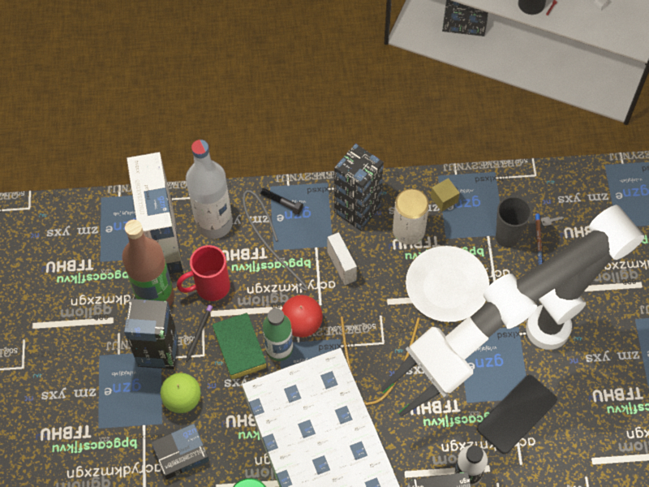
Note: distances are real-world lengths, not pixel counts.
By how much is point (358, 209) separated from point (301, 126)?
1.19 m

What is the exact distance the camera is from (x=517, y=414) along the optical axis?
235.3 cm

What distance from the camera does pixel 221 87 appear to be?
3672mm

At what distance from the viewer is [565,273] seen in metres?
2.14

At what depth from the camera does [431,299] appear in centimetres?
246.5

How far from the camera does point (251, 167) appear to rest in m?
3.55

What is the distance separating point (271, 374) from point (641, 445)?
70.8 cm

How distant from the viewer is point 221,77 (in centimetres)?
368.8

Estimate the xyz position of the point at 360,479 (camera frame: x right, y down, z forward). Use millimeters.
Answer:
(65, 427, 2250)

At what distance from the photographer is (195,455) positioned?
230.0cm

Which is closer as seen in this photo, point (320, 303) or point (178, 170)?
point (320, 303)

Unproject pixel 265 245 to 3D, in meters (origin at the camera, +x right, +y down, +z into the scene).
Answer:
(-0.119, 0.004, 2.521)

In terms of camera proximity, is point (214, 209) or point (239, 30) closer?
point (214, 209)

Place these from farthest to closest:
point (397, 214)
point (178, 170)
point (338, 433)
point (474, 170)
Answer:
point (178, 170), point (474, 170), point (397, 214), point (338, 433)

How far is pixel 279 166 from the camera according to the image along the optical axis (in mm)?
3550

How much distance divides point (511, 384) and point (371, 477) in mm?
343

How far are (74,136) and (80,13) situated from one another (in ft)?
1.45
